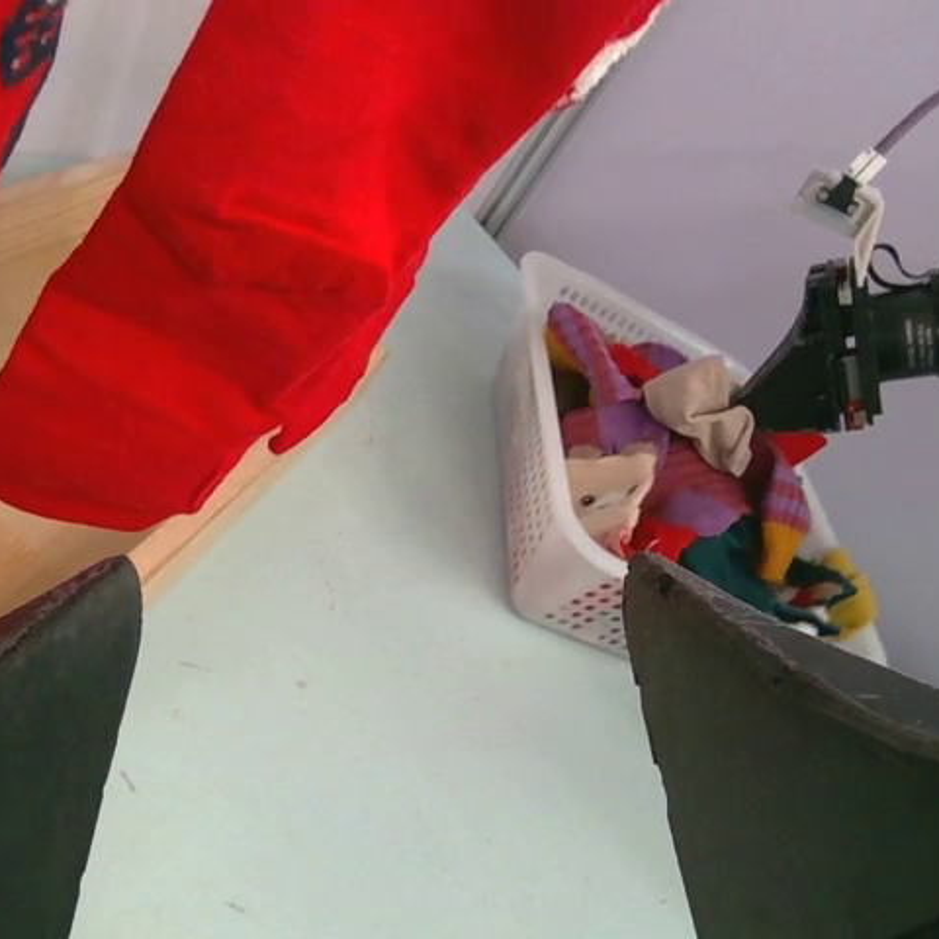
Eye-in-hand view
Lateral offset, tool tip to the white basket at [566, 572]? 10.6 centimeters to the right
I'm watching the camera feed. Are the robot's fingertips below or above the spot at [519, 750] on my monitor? above
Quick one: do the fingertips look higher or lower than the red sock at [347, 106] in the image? lower
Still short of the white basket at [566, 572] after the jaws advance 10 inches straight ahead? nope
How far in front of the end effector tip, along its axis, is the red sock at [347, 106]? roughly 7.6 centimeters
